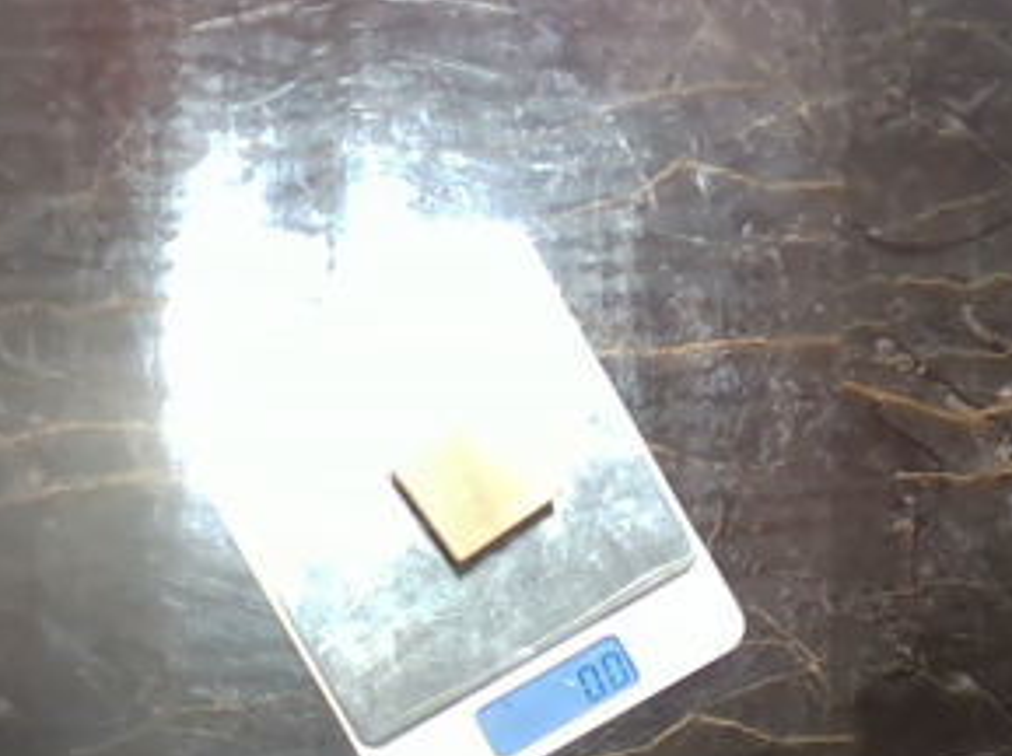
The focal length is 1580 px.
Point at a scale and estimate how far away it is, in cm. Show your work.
Position in the image: (372, 344)
Edge pixels: (250, 169), (575, 738)
Span in pixels = sqrt((575 - 250)**2 + (738 - 169)**2) = 655 px
Real span ~ 17.3 cm
Depth = focal length * real span / span in pixels = 1580 * 17.3 / 655 = 41.7 cm
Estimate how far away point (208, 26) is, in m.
0.421
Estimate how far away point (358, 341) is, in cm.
42.0
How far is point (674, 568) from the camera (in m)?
0.412
